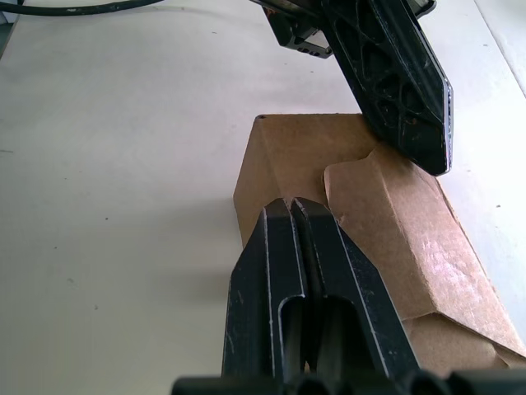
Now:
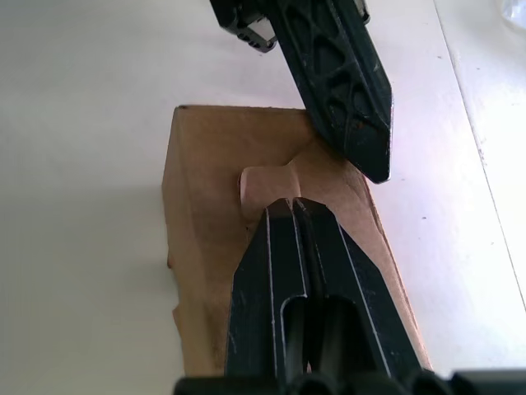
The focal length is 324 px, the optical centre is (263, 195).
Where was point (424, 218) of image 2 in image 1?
[498, 206]
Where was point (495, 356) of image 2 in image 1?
out of view
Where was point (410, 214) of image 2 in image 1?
[482, 204]
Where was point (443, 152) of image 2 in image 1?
[506, 139]
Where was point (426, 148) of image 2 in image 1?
[487, 136]
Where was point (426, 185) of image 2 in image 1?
[494, 173]
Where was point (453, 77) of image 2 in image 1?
[503, 62]
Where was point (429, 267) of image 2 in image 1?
[512, 256]
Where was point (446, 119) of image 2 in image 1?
[503, 105]
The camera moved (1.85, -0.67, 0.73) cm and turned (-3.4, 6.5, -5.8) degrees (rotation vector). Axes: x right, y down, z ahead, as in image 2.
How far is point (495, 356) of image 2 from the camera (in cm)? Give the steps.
Match in image 1: out of view, so can't triangulate
Depth by eye ≈ 18.1 cm
